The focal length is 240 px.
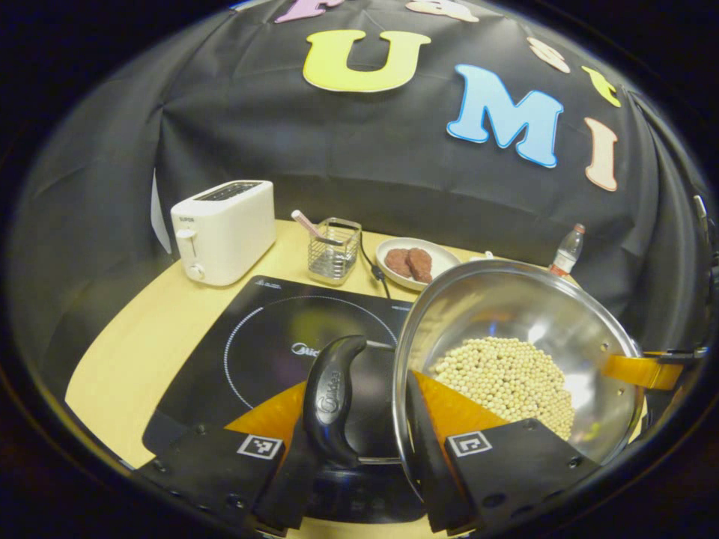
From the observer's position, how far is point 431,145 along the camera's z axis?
1.781ft

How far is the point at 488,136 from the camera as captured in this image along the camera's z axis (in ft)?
1.610

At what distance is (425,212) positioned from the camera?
65.5 centimetres

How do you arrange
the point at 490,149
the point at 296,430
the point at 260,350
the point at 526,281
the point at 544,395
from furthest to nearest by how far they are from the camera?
the point at 490,149 > the point at 260,350 > the point at 526,281 > the point at 544,395 > the point at 296,430

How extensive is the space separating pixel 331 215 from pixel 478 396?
0.635 m

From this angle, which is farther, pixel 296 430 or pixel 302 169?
pixel 302 169

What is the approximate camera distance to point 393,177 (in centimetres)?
60.6

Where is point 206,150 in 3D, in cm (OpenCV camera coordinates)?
(-47.1, -41.5, 53.9)

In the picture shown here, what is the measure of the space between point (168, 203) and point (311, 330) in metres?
0.800

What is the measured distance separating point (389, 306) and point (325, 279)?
16.2 centimetres

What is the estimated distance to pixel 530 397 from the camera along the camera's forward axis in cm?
15.2

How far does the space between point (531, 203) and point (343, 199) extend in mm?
558

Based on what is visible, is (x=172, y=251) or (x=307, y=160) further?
(x=172, y=251)

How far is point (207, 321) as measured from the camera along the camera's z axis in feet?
1.117

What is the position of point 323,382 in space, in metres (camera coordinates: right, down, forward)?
(-0.018, 0.063, 0.104)

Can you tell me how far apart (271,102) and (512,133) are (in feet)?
2.201

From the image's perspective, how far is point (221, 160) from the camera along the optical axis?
56.5 cm

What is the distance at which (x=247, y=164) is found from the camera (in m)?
0.581

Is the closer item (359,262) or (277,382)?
(277,382)

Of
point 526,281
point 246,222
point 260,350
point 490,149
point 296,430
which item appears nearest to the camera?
point 296,430

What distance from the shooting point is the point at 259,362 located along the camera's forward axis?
0.793 feet

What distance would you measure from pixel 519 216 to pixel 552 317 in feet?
1.659

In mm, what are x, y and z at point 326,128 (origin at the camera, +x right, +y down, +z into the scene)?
(-87, -422, 526)
